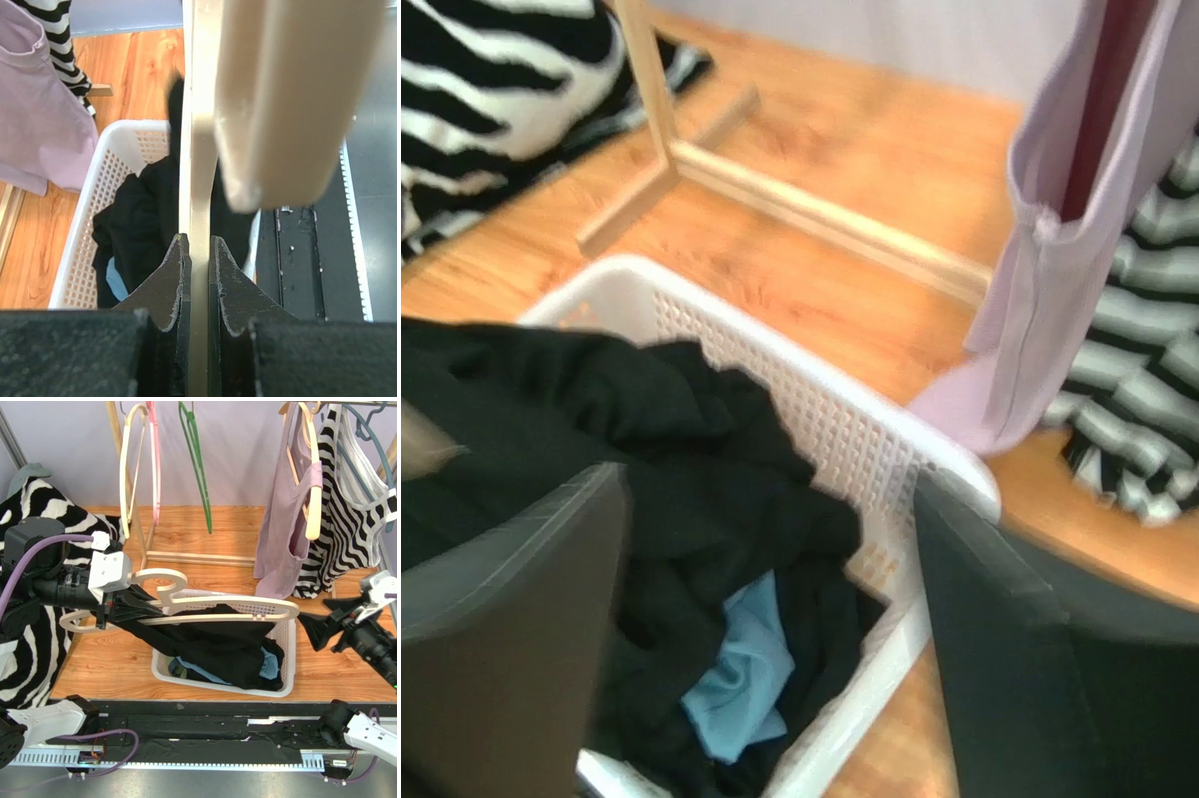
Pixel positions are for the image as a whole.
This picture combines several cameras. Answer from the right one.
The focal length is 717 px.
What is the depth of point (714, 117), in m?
0.759
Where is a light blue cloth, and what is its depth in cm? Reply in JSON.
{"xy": [740, 673], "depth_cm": 36.7}
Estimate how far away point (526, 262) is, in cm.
70.0
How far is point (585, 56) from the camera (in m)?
0.734
